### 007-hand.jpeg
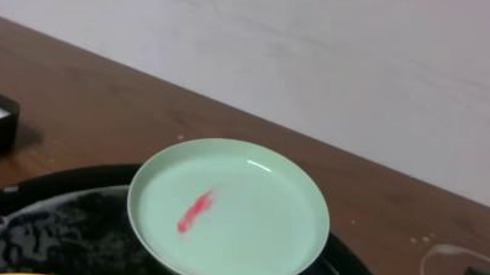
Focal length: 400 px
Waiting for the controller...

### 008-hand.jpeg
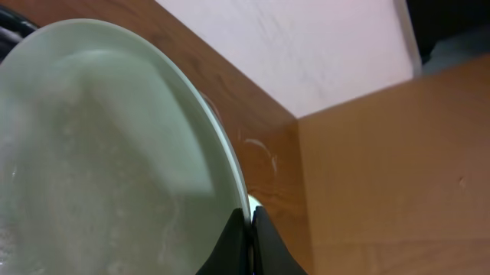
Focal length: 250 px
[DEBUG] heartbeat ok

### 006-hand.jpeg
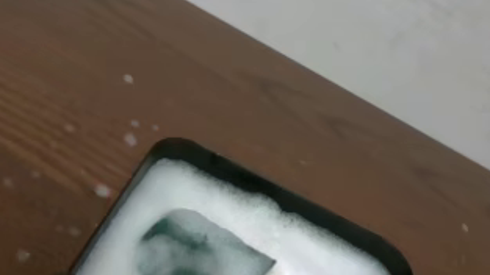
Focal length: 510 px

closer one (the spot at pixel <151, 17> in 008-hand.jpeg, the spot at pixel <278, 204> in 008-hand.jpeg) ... The spot at pixel <151, 17> in 008-hand.jpeg
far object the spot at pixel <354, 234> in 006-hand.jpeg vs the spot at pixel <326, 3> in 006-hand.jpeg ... The spot at pixel <326, 3> in 006-hand.jpeg
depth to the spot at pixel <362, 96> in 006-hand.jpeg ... 61.0 cm
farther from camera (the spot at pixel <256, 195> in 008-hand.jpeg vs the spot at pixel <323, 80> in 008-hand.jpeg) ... The spot at pixel <323, 80> in 008-hand.jpeg
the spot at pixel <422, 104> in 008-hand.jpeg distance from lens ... 64.3 cm
